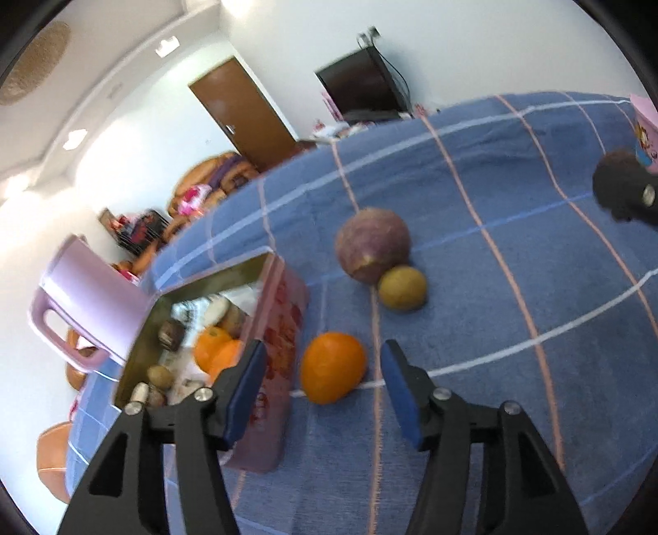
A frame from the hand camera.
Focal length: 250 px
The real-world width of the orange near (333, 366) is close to 40 mm.
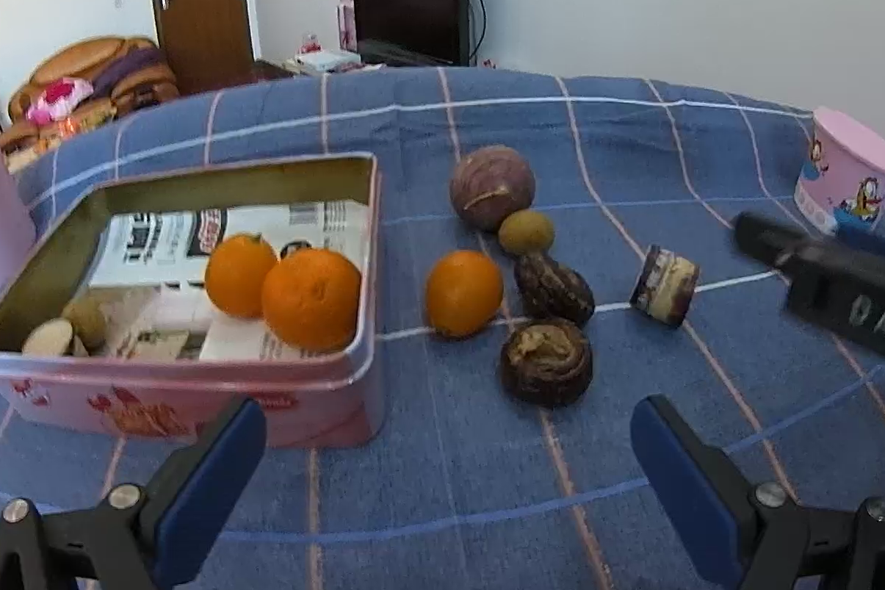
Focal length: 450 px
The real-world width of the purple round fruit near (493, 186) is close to 48 mm.
